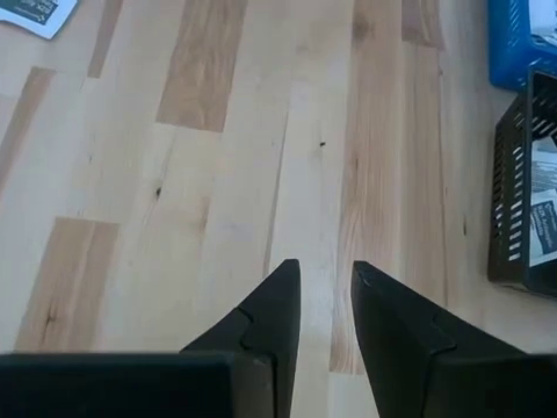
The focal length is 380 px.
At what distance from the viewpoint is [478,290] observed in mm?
248

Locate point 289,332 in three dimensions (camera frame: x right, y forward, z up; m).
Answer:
(0.002, 0.072, -0.024)

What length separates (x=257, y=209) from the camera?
0.808ft

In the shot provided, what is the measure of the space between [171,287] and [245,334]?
17.2cm

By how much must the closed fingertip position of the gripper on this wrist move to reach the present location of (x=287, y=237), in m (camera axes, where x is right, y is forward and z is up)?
(-0.009, 0.134, 0.001)

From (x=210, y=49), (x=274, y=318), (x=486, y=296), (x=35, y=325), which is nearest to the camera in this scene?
(x=274, y=318)

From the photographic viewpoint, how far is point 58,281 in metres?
0.217

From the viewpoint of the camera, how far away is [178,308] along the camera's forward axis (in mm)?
221

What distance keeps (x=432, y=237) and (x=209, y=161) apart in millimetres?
161

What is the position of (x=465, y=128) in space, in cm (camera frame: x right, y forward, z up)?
(14.7, 28.9, 6.3)

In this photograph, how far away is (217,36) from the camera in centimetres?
28.4

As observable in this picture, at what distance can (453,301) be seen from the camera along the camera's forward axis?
244 millimetres

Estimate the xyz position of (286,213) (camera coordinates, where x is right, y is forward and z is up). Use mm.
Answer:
(5, 248, -3)

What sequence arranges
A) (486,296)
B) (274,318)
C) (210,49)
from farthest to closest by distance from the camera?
(210,49) → (486,296) → (274,318)

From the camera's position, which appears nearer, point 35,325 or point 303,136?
point 35,325

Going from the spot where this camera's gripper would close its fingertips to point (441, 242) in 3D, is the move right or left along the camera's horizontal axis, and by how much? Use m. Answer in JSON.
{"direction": "right", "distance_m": 0.099}

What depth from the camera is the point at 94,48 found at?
0.875 ft

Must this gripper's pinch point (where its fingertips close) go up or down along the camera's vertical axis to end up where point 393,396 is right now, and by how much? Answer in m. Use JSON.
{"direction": "down", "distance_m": 0.018}

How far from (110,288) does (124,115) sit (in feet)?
0.374

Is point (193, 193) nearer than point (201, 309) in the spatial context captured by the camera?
No

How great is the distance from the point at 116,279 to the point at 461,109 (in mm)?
278

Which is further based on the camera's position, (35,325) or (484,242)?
(484,242)

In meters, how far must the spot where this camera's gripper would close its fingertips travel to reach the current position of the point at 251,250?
0.133

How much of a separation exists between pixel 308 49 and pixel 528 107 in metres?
0.161

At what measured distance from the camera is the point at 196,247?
0.766 feet

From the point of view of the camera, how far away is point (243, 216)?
243 mm

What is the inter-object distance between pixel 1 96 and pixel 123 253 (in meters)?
0.132
